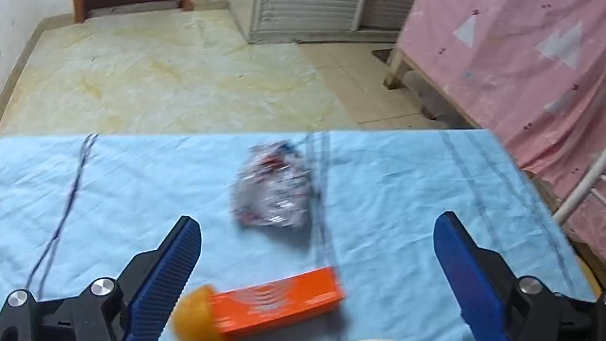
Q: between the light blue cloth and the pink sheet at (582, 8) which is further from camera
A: The pink sheet.
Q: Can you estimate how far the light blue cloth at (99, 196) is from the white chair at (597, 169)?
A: 80 cm.
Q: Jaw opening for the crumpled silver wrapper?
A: 6 cm.
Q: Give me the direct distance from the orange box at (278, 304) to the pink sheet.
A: 147 cm.
